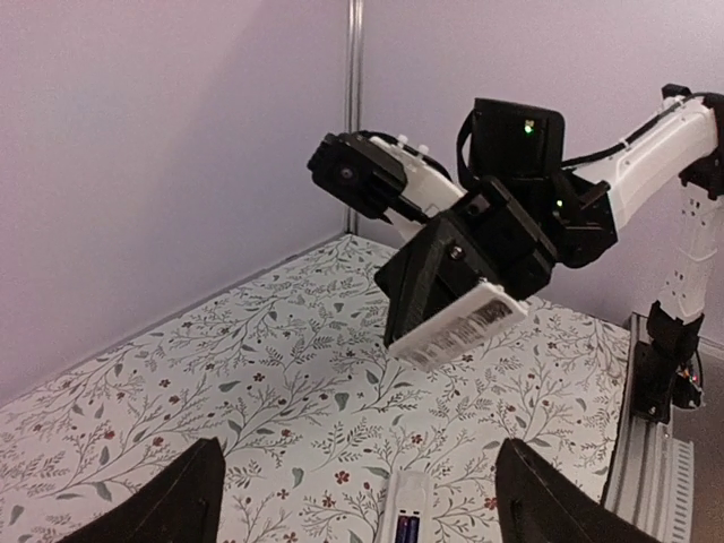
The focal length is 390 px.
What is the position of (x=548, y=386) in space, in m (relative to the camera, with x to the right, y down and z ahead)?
(0.282, 0.180, 0.510)

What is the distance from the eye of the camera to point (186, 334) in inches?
23.58

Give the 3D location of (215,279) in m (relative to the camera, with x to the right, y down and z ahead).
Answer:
(-0.285, 0.029, 0.734)

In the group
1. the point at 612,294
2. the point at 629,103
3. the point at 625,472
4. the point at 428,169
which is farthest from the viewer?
the point at 612,294

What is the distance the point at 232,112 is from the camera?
0.650m

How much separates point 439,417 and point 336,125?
2.308 feet

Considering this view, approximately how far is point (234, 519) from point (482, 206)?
0.375 metres

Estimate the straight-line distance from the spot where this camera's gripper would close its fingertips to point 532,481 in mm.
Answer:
44

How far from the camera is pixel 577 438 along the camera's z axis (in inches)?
16.45

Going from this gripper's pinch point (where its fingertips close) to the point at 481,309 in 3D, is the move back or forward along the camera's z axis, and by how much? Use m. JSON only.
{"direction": "forward", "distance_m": 0.038}

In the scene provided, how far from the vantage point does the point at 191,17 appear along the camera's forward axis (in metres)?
0.513

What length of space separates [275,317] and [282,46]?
53.1 centimetres

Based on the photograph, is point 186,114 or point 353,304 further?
point 353,304

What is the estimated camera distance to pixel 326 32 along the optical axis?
76.4 centimetres

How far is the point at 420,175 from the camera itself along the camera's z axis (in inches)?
8.90

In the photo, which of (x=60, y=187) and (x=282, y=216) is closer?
(x=60, y=187)

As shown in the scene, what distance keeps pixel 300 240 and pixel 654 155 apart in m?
0.759

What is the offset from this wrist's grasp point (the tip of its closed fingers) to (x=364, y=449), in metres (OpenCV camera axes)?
(0.007, 0.164, 0.328)

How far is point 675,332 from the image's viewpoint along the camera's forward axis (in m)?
0.411

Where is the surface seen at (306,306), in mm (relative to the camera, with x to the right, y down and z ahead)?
(-96, 73, 693)

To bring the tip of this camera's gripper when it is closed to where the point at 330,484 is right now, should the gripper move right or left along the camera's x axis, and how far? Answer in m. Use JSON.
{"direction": "left", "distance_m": 0.031}

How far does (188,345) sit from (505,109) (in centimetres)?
55.8

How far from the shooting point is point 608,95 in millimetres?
574

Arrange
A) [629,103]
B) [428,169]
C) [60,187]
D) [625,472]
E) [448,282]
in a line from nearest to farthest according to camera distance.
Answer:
[448,282], [428,169], [625,472], [60,187], [629,103]

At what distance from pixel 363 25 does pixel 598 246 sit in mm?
807

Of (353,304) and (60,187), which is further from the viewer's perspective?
(353,304)

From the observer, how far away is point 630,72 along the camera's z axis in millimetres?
529
